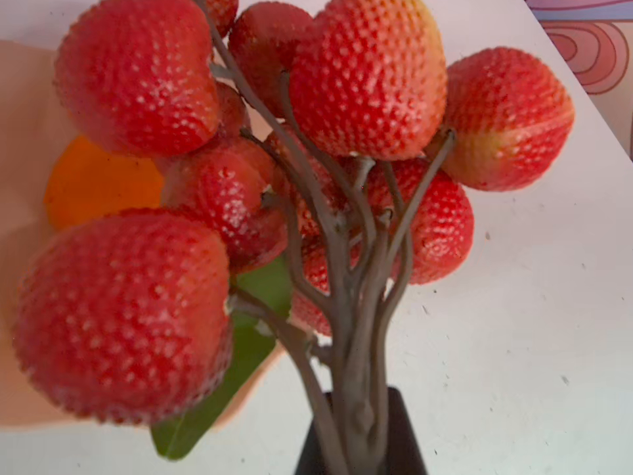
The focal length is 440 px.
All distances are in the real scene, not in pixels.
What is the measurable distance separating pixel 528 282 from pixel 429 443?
0.605ft

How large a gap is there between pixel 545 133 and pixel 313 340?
61 millimetres

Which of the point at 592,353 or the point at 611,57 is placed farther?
the point at 611,57

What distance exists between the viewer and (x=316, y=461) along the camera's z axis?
3.09 inches

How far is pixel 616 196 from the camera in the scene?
535 mm

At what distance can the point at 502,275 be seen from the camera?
0.426m

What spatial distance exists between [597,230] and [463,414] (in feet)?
0.941

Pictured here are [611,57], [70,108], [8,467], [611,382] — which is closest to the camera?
[70,108]

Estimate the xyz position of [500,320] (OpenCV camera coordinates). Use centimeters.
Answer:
(17.0, 6.9, 40.7)

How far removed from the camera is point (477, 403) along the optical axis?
0.371m

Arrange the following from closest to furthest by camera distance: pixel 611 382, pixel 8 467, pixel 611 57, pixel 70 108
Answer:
pixel 70 108, pixel 8 467, pixel 611 382, pixel 611 57

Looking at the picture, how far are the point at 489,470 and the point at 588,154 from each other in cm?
39.5

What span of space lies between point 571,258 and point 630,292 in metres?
0.084

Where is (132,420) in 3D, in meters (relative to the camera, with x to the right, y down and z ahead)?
(-0.027, 0.025, 0.073)

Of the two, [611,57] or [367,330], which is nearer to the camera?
[367,330]

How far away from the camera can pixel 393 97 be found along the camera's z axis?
7.2cm

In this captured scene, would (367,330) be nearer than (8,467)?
Yes

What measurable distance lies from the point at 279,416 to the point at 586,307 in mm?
334

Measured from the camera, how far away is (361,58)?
0.233 feet

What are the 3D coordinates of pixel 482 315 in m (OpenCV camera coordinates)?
(0.152, 0.063, 0.402)

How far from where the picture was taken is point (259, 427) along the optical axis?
0.309m

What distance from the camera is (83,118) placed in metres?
0.081

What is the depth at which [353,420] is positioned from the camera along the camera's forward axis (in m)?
0.081
